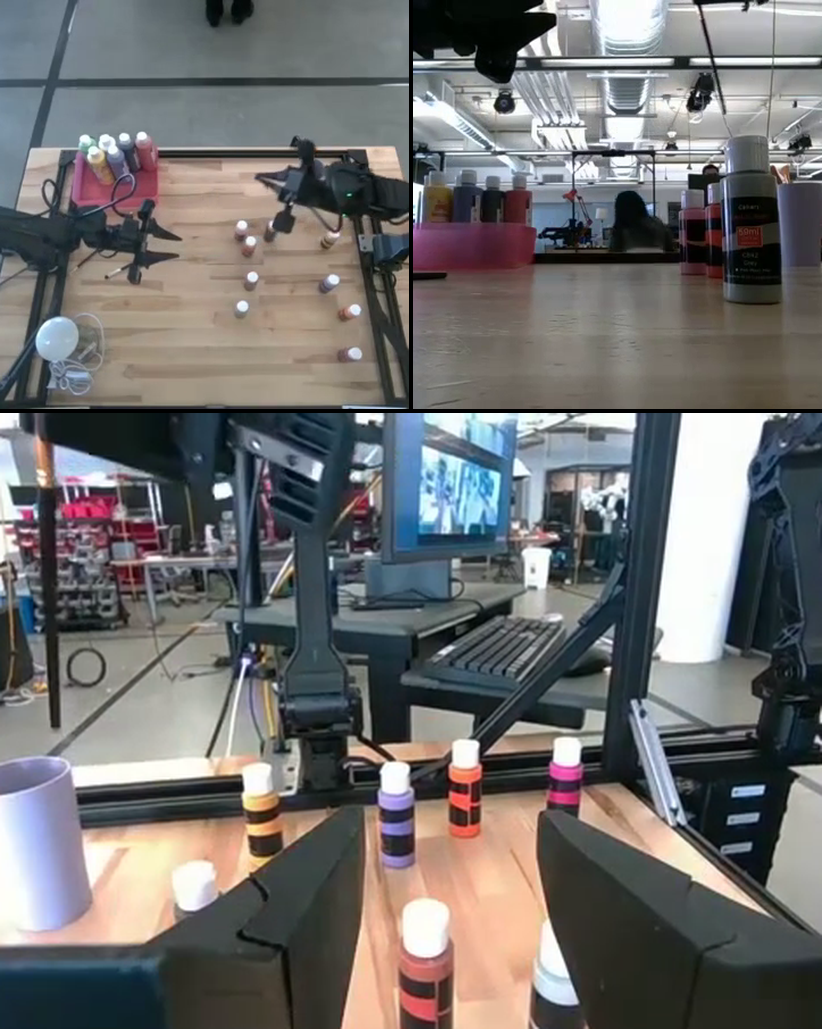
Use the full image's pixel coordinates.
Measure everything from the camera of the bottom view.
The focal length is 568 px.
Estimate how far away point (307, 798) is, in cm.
65.1
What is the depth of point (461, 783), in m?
0.57
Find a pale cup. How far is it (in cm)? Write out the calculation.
Pixel: (27, 841)
Opposite edges: (11, 761), (44, 931)
Size in pixels = √((44 - 11)² + (931 - 761)²) = 173 px
True size ≈ 14.4 cm
Depth = focal length × true size / size in pixels = 568 × 14.4 / 173 = 47.3 cm
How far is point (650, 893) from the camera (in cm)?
7.1
